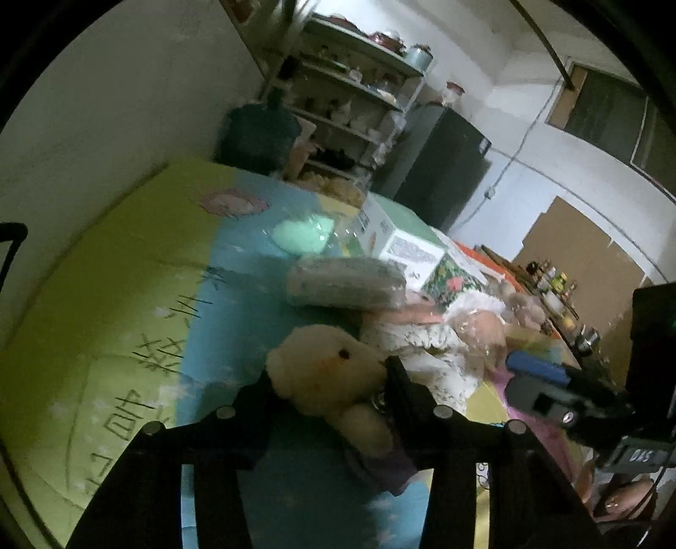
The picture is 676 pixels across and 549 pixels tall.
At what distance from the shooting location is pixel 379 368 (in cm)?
10.6

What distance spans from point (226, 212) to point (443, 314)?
0.767 feet

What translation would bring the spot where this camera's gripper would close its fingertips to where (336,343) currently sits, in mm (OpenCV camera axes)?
(0, -14, -23)

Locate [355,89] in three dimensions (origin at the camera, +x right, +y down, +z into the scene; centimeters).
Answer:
(14.6, -155.8, 151.3)

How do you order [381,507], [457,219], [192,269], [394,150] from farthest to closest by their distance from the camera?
[457,219]
[394,150]
[192,269]
[381,507]

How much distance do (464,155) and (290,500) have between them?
2261 millimetres

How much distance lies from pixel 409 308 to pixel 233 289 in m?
0.132

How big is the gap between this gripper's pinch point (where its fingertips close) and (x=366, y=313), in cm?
5.2

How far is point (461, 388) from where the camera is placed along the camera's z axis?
0.455 ft

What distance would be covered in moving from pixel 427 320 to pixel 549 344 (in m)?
0.336

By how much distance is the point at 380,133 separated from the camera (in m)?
1.791

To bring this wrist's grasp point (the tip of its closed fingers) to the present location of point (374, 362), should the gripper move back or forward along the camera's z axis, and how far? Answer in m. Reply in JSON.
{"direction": "back", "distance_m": 0.022}

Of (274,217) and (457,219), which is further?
(457,219)

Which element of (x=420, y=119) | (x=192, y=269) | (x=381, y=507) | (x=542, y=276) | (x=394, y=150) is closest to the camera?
(x=381, y=507)

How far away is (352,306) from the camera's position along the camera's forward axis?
165 millimetres

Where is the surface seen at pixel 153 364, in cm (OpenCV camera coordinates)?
(-9.1, 3.4, 10.2)

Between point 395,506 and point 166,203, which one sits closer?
point 395,506

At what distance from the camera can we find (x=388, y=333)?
0.173 metres

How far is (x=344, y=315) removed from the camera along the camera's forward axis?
19.3cm

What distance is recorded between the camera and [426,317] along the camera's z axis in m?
0.203

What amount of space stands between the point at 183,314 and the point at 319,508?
0.126m

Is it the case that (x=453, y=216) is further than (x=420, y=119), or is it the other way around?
(x=453, y=216)

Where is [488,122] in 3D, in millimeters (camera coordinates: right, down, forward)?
(1507, -1710, 1811)

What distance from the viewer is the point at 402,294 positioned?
165mm

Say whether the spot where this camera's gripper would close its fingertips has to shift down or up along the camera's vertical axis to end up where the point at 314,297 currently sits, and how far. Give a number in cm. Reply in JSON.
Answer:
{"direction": "up", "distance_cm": 3.3}

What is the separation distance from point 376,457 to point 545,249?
1933mm

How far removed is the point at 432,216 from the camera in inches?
82.59
